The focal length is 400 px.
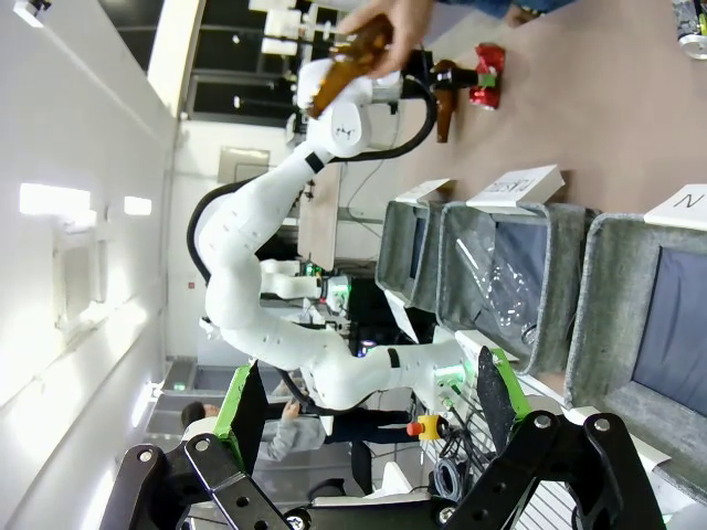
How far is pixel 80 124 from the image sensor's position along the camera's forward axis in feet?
7.497

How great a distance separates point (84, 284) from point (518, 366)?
10.088 feet

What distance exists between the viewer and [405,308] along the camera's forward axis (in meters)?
0.850

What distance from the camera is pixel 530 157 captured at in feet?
1.976

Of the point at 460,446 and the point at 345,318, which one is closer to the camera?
the point at 460,446

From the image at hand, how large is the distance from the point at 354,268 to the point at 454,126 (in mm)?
1601

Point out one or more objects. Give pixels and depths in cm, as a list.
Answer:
- red can [487, 74]: 65.8 cm
- CAN basket [619, 321]: 39.5 cm

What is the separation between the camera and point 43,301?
1964 millimetres

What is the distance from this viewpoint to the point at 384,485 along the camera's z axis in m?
1.158

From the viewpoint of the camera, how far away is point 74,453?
2143mm

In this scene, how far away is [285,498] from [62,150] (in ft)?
10.960

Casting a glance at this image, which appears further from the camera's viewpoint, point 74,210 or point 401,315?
point 74,210

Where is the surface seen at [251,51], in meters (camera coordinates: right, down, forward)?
(-1.340, -2.897, 4.639)

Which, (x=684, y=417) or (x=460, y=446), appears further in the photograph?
(x=460, y=446)

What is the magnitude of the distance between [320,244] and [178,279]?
384.4 cm

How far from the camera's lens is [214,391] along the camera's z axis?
16.201ft

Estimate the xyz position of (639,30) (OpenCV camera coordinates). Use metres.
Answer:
(0.366, -0.309, 0.352)

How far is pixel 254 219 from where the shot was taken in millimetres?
654
